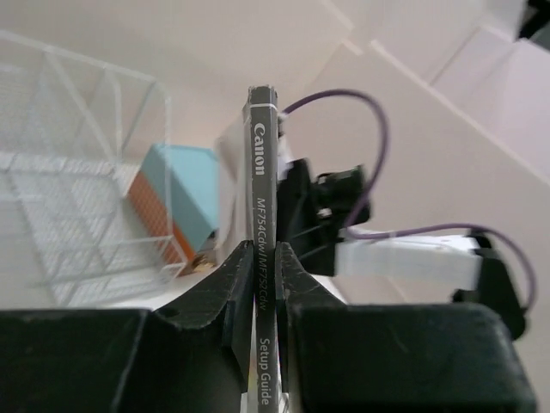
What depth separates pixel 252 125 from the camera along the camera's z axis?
132mm

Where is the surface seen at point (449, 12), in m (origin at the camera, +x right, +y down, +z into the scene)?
(0.587, -0.679, 1.137)

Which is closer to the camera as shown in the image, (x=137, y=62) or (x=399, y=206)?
(x=137, y=62)

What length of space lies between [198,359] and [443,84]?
67.52 inches

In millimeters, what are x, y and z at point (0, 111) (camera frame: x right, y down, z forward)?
(-486, -175, 584)

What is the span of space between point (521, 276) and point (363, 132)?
1.673 feet

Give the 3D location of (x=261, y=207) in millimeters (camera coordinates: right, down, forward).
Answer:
(-6, -1, 133)

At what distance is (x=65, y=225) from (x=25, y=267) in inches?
4.27

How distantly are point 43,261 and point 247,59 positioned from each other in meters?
0.611

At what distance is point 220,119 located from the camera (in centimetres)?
91.3

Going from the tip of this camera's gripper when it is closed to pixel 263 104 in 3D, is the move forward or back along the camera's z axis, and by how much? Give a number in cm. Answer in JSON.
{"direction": "back", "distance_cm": 1.9}

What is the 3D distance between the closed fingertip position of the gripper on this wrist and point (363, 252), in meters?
0.331

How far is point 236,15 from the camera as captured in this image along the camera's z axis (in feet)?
2.329

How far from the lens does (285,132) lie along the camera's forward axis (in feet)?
3.604

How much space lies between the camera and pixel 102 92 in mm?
663

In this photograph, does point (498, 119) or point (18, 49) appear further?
point (498, 119)

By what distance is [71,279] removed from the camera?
52.9 cm

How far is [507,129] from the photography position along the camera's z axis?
151.6cm

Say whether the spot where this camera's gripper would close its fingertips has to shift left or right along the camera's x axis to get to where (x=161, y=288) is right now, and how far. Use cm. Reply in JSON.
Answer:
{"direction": "left", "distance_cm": 20.8}

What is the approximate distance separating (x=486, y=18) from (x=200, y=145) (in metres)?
1.225

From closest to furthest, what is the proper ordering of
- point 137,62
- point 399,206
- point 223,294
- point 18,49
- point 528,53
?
point 223,294 → point 18,49 → point 137,62 → point 399,206 → point 528,53

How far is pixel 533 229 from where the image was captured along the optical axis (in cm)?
71.1

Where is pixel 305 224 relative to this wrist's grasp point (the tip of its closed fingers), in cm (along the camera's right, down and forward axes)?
(3.7, -0.1, 22.8)

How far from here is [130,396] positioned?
0.103 ft

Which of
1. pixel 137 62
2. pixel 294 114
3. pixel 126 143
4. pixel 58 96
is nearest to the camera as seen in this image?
pixel 58 96

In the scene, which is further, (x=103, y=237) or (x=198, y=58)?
(x=198, y=58)

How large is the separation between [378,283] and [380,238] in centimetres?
50.1
